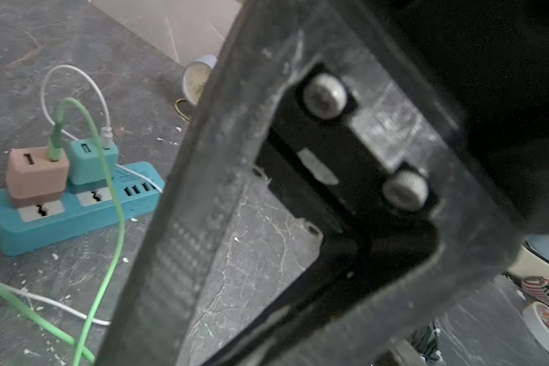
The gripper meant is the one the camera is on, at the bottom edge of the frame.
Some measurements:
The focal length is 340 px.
[request] left or right of the jaws: the teal charger near (94, 160)
A: left
B: right
[reply] A
[request] Estimate how much forward motion is left before the fingertips come level with the pink charger near (38, 175).
A: 32.6 centimeters
B: 19.1 centimeters
C: 11.2 centimeters
[reply] B
[request] Do you know how far the fingertips are from the teal power strip near (75, 213)?
A: 29.3 centimeters
B: 19.0 centimeters
C: 12.3 centimeters
D: 7.9 centimeters
[reply] A
[request] How much does the wrist need to advance for the fingertips to be even with the teal charger near (94, 160)?
A: 23.0 centimeters
B: 33.6 centimeters
C: 49.2 centimeters
[reply] A
